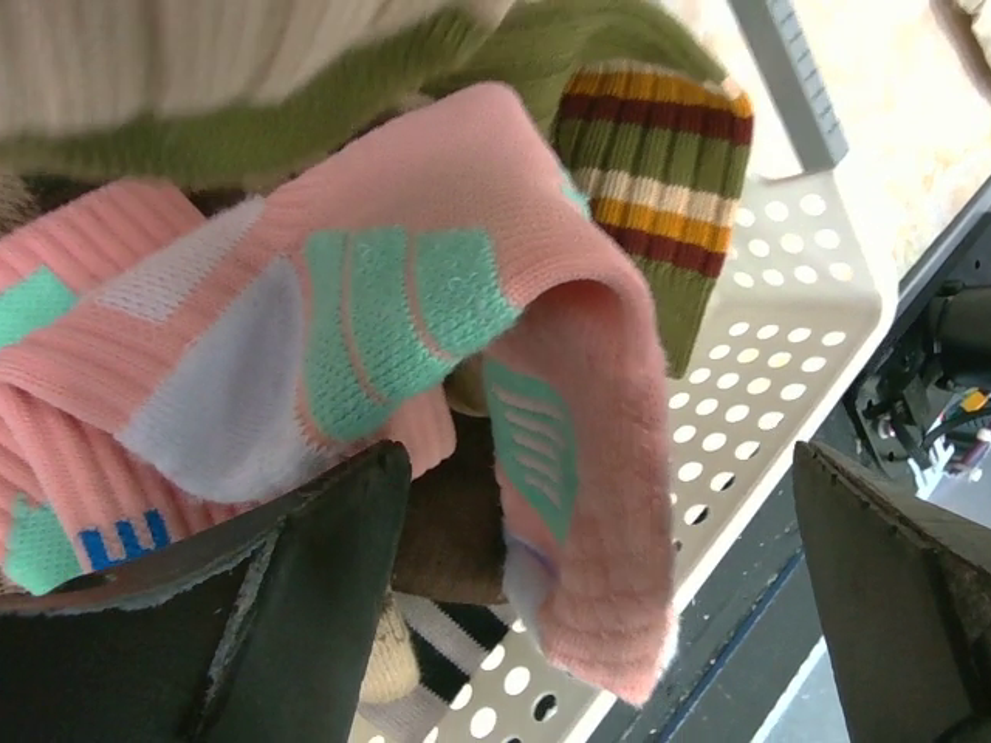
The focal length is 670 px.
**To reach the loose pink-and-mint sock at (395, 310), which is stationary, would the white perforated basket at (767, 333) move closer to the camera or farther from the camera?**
closer

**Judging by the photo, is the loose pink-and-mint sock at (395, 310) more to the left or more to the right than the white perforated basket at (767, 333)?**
left

